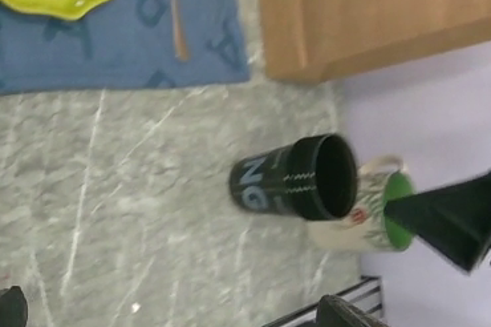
left/right distance from the fingertips to the cup near (307,178)
A) 11.6 centimetres right
B) 11.6 centimetres left

A

How far should the end effector advance along its axis to be level with the cup near (307,178)?
A) 47.9 centimetres
B) 28.8 centimetres

B

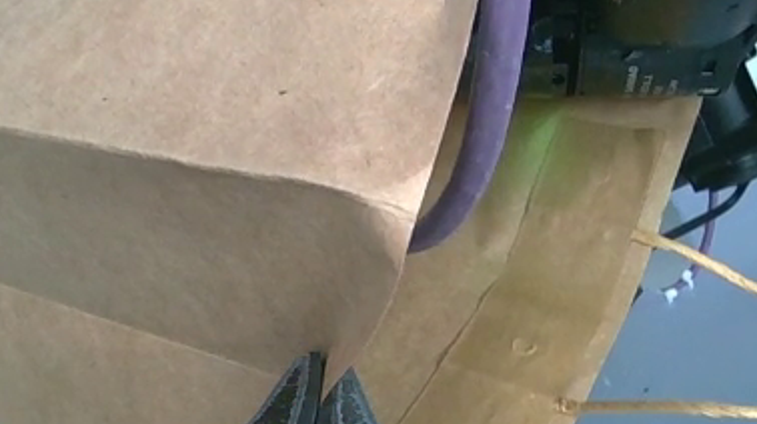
left/right distance from the fingertips to the brown paper bag near (91,77)
A) 4.4 centimetres left
B) 4.4 centimetres right

A

How far should the end effector advance along its axis to be level with the brown paper bag near (91,77)?
A) 12.0 centimetres
B) 6.9 centimetres
C) 4.0 centimetres
D) 20.8 centimetres

C

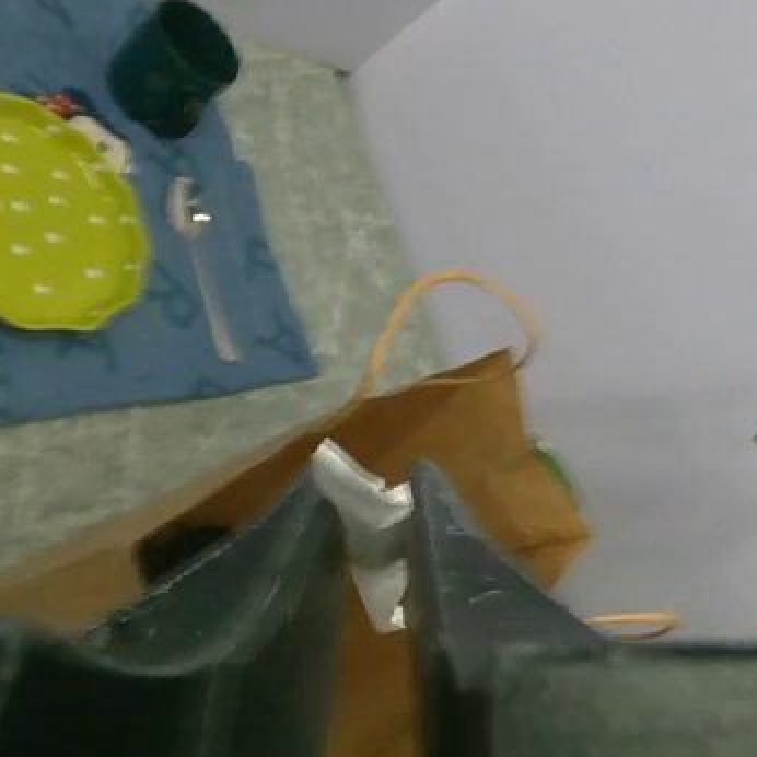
left/right distance from the fingertips to the brown paper bag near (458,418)
A) 3.0 centimetres right
B) 3.0 centimetres left

A

How far should the end effector advance along its axis to be level with the brown paper bag?
A) 18.7 centimetres
B) 11.0 centimetres

A

